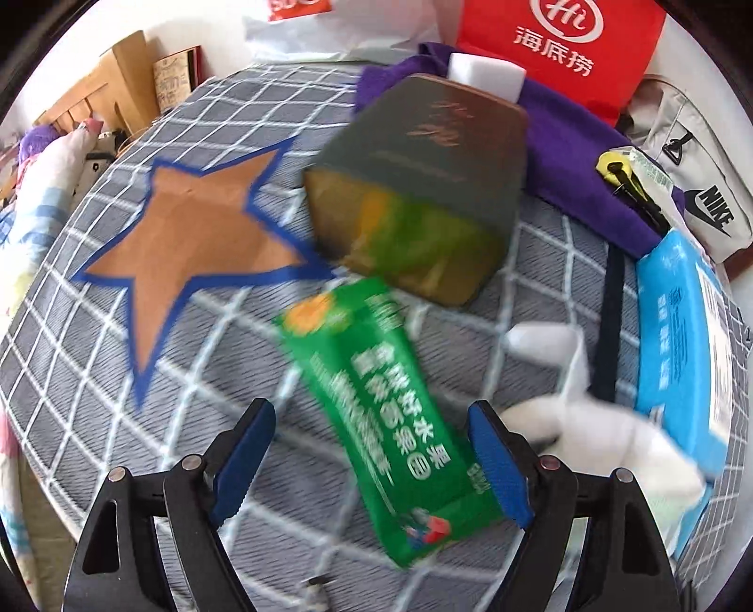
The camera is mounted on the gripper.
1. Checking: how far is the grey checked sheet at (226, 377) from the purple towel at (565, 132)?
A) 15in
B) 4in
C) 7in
A
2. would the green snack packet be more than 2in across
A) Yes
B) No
B
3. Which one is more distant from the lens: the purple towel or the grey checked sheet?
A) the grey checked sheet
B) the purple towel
B
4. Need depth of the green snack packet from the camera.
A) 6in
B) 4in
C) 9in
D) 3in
B
